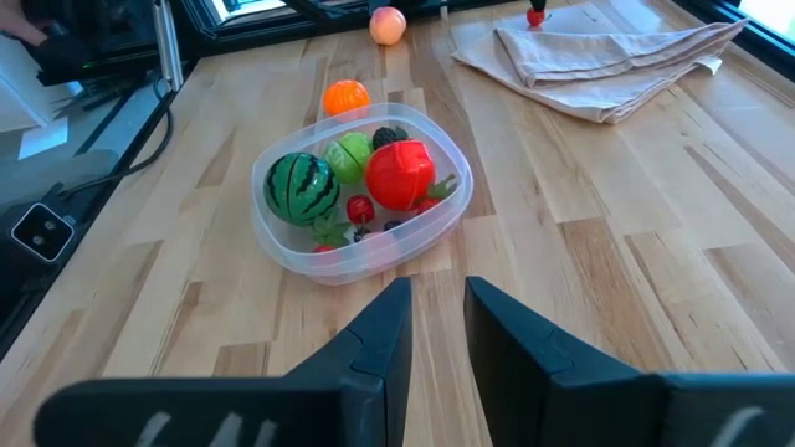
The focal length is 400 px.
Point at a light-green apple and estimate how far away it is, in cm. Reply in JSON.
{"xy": [350, 158], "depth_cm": 32.6}
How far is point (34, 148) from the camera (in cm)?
52.1
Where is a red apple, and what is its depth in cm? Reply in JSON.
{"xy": [400, 175], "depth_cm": 30.4}
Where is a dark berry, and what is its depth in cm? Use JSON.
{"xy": [391, 134], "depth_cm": 33.6}
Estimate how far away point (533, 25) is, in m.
0.562
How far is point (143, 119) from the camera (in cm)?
52.8
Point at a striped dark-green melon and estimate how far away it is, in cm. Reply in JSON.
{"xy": [304, 185], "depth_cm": 30.4}
